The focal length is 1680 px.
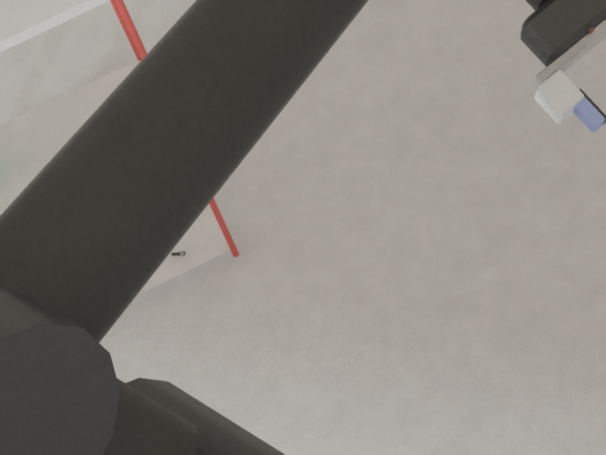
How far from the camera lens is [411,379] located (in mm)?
2467

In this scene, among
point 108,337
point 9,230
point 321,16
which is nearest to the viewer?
point 9,230

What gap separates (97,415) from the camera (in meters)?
0.743

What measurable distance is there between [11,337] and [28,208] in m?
0.105

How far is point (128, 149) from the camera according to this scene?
2.670ft

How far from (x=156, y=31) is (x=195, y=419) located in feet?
8.418

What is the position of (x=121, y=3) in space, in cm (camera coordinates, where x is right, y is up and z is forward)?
(-26.5, 32.7, 245.4)

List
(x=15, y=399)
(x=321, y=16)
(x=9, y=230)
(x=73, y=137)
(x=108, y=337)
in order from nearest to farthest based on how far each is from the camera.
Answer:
(x=15, y=399)
(x=9, y=230)
(x=73, y=137)
(x=321, y=16)
(x=108, y=337)

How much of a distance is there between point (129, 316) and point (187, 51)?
1.922 meters

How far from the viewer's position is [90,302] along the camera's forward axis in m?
0.769

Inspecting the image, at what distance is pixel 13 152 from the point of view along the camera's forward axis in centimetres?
269.9

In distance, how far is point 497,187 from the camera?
2716 millimetres

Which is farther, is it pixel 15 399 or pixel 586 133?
pixel 586 133

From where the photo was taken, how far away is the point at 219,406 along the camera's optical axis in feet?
8.360

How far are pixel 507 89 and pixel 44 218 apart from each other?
2179 millimetres

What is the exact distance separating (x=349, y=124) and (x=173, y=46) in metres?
2.088

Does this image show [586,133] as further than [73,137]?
Yes

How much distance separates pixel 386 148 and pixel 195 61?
2.024m

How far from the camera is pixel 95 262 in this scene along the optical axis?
2.540 feet

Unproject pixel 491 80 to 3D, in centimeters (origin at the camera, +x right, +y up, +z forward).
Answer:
(32.8, 25.7, 292.5)

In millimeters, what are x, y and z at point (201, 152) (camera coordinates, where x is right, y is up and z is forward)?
(-51, 38, 839)

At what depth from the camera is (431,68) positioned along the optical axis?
3.001 metres

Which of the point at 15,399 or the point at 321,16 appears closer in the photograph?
the point at 15,399
